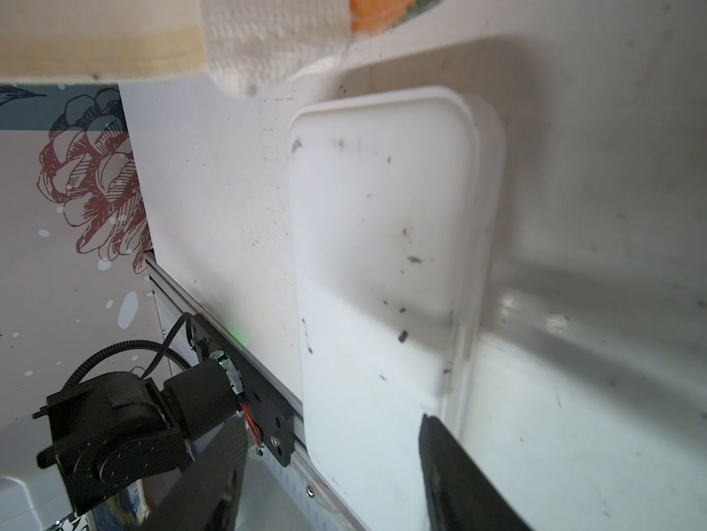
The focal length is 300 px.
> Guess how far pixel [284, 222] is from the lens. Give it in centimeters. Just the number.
19.7
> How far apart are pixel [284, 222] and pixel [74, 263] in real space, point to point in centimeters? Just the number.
45.3
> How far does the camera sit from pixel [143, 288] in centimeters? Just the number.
51.5
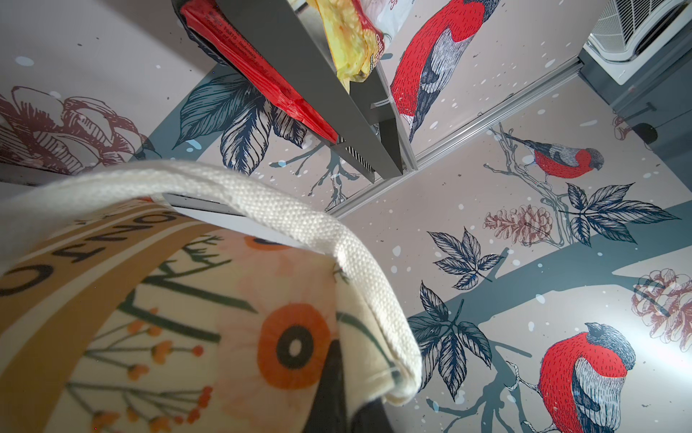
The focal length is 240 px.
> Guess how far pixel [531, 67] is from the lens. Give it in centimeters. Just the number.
66.8
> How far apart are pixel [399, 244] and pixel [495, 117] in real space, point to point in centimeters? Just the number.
49.6
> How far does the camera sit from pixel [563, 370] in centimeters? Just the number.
65.7
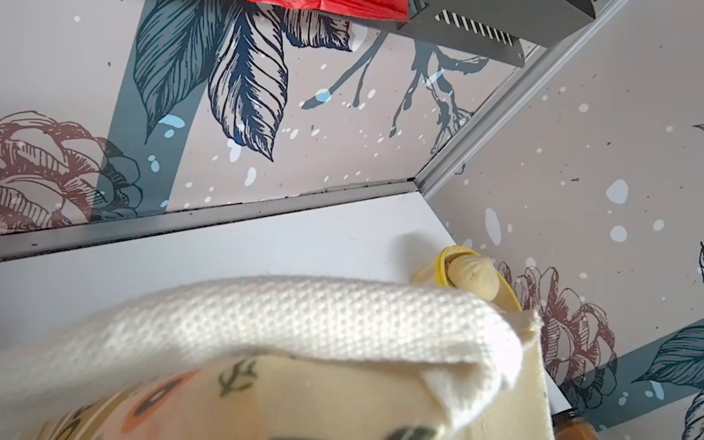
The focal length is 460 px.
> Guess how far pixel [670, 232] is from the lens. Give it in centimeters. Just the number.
73.5
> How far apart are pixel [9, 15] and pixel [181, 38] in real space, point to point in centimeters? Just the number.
12.7
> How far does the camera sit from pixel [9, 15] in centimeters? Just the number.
28.0
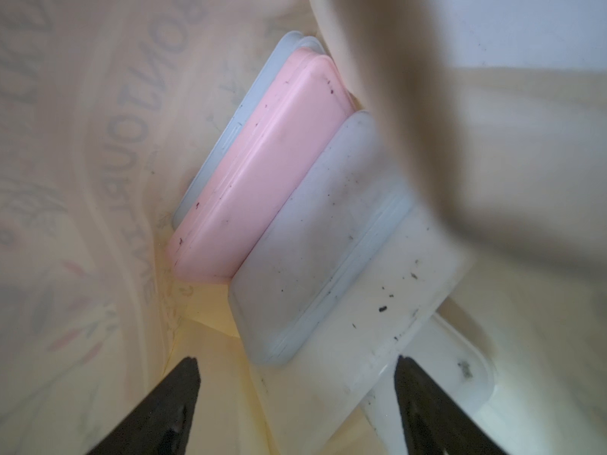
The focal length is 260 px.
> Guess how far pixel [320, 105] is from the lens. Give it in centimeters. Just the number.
19.5
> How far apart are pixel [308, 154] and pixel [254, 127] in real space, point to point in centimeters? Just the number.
4.8
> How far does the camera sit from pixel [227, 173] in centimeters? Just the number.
20.8
